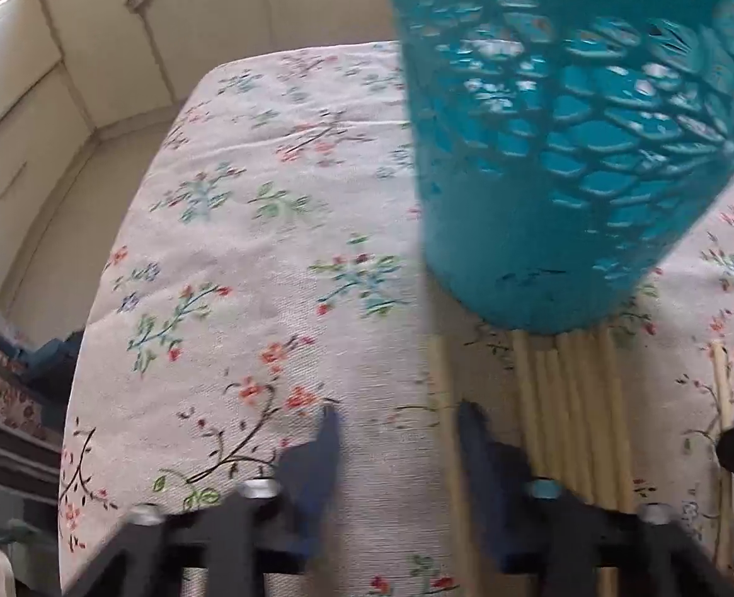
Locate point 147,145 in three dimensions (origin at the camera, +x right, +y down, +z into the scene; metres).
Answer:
(-0.710, -0.492, 1.035)

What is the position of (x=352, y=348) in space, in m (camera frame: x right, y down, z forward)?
(-0.005, 0.018, 0.142)

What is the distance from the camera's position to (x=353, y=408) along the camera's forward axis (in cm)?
13.0

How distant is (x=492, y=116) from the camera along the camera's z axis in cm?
7.5

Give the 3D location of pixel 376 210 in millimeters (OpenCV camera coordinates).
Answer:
(4, -41, 178)

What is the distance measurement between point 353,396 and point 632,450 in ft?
0.346

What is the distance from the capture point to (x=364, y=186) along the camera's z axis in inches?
7.38

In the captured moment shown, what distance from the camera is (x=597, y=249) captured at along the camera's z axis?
89 millimetres

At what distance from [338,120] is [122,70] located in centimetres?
118.3

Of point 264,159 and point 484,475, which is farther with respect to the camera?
point 264,159

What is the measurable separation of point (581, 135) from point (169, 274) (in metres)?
0.173

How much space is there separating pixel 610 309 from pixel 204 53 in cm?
120.7

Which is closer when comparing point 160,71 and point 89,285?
point 89,285

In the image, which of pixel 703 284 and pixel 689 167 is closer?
pixel 689 167

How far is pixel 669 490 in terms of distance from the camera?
9.7 cm

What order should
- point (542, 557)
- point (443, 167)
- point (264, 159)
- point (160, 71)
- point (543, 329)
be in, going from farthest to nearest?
point (160, 71)
point (264, 159)
point (543, 329)
point (443, 167)
point (542, 557)

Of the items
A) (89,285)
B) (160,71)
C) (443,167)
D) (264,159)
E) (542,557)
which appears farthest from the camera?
(160,71)

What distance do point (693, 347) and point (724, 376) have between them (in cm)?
2.3

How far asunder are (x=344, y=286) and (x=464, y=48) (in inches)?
4.18

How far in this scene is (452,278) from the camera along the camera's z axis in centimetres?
14.3

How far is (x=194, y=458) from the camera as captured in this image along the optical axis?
0.122 m

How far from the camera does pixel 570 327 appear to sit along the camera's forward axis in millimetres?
131

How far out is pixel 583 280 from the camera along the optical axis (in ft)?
0.337
